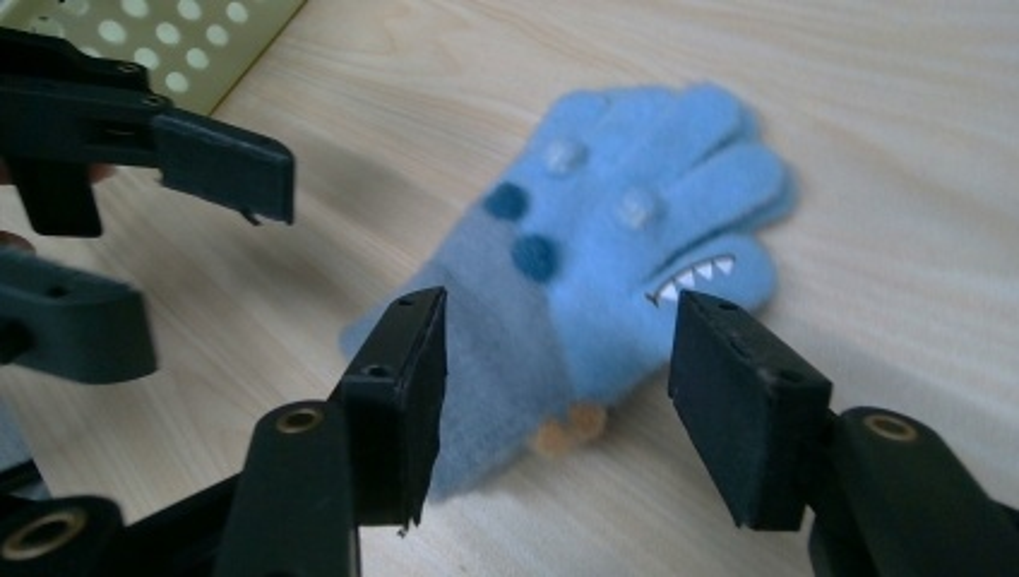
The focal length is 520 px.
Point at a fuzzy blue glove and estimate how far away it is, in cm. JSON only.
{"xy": [614, 222], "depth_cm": 15.1}
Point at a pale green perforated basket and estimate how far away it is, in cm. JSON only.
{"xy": [195, 42], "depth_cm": 24.5}
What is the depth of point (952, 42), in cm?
14.7
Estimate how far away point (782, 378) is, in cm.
7.0
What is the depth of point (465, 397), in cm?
14.3
